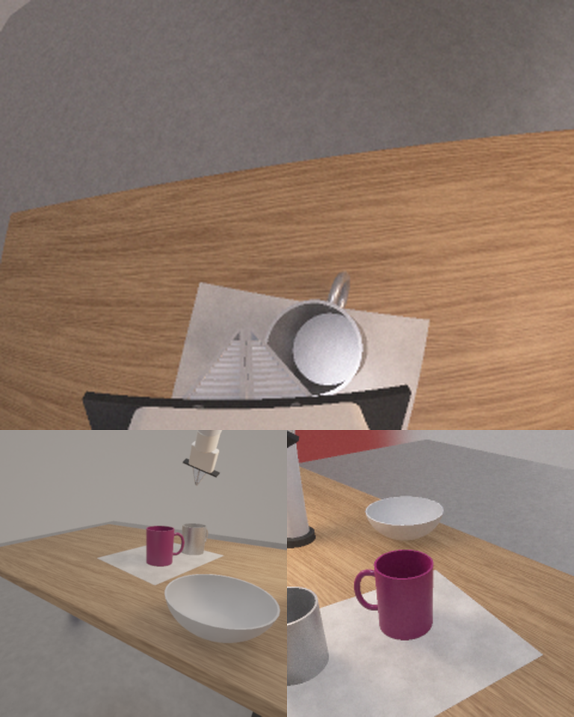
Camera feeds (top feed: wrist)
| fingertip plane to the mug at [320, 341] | 18.4 centimeters |
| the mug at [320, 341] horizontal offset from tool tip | 8.6 centimeters to the right |
